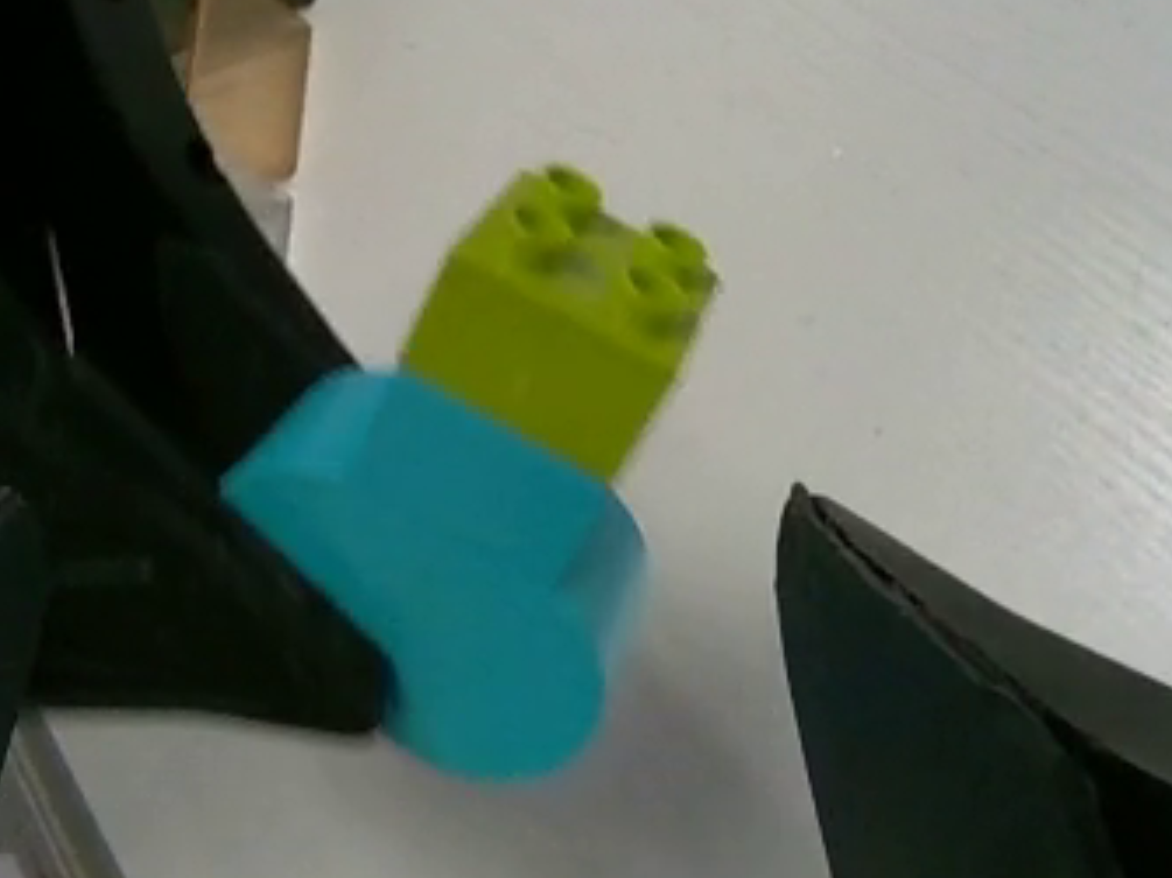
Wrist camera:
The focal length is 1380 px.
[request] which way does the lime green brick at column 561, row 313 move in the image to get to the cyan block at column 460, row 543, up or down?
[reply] Down.
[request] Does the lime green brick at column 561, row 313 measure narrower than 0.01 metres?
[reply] No.
